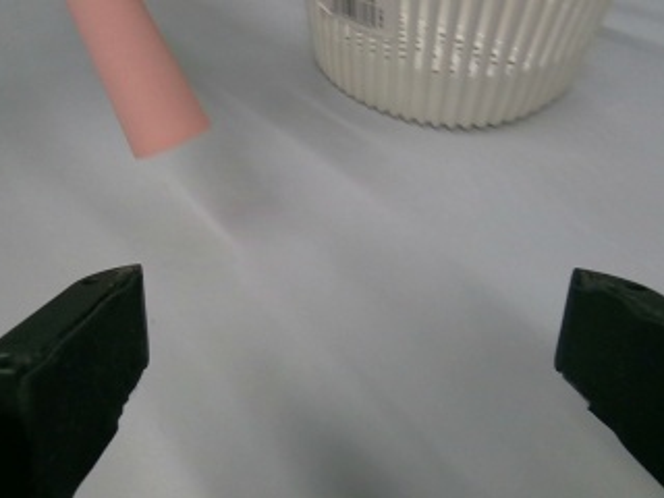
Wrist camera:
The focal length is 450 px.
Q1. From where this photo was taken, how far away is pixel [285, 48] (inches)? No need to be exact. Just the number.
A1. 11

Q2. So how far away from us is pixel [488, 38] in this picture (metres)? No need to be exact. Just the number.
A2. 0.19

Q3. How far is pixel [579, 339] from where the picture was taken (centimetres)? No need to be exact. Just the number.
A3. 9

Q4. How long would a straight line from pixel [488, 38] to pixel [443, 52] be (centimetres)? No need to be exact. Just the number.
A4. 2

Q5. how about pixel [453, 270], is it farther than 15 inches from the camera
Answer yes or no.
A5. No

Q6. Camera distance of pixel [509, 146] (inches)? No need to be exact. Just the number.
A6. 9

